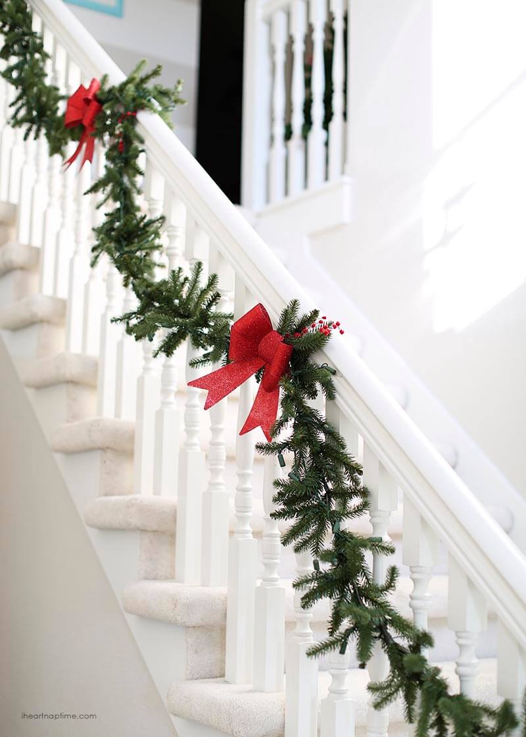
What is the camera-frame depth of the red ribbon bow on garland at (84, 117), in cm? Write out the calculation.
Edges: (94, 78), (80, 167)
Actual size parallel to the image plane ≈ 25.2 cm
Size in pixels = √((94 - 80)² + (167 - 78)²) = 90 px
Focal length ≈ 850 px
Distance = focal length × actual size / size in pixels = 850 × 25.2 / 90 = 238.0 cm
